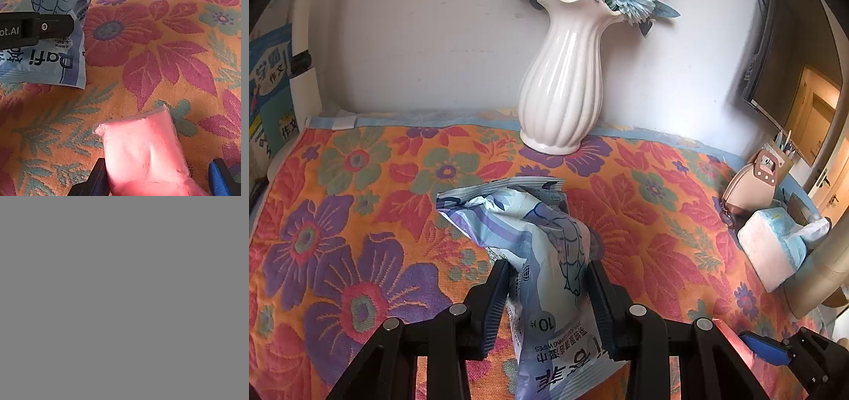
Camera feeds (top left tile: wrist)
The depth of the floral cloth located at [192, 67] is 177 mm.
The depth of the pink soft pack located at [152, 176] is 93 mm.
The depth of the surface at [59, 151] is 138 mm.
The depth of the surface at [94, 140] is 141 mm.
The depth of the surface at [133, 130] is 108 mm.
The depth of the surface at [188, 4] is 249 mm.
